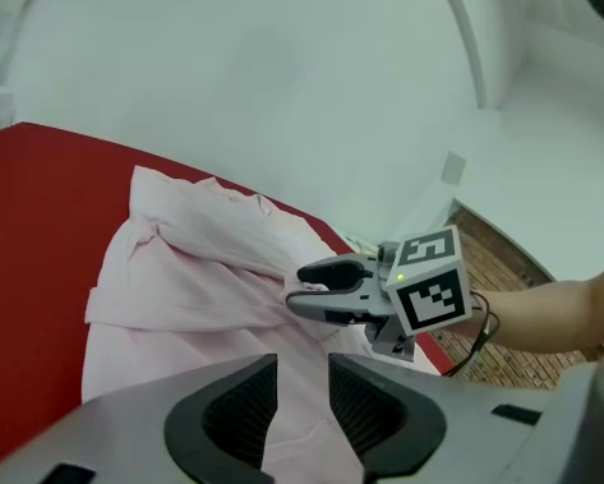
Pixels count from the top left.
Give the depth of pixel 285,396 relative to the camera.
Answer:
14.5 centimeters
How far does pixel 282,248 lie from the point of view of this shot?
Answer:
41.6 centimeters
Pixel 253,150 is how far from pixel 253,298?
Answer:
54.9 centimeters
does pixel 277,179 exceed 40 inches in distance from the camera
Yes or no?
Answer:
No
